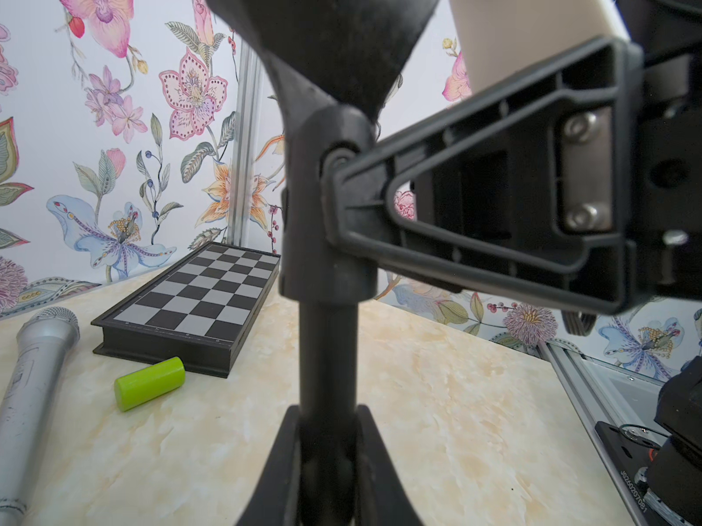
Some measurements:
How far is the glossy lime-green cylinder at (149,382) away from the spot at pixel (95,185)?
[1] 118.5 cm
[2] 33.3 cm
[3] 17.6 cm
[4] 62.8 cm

2

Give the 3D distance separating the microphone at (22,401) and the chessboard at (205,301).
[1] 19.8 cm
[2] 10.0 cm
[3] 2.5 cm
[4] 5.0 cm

1

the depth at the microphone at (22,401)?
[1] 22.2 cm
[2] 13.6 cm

1

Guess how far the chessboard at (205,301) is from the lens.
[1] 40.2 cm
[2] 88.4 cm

1

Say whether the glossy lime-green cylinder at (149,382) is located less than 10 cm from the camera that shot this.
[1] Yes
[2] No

2

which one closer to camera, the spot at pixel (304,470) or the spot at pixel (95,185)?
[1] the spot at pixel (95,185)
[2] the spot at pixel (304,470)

2

